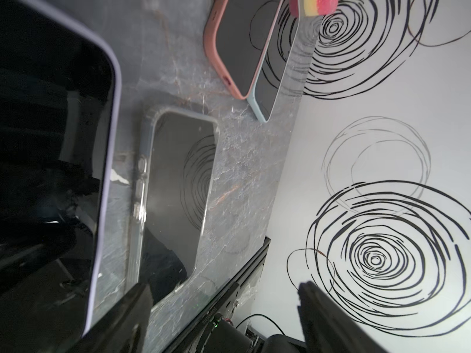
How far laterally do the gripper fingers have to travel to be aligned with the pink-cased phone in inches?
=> 0.4 inches left
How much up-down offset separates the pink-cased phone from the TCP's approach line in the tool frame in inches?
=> 4.4 inches up
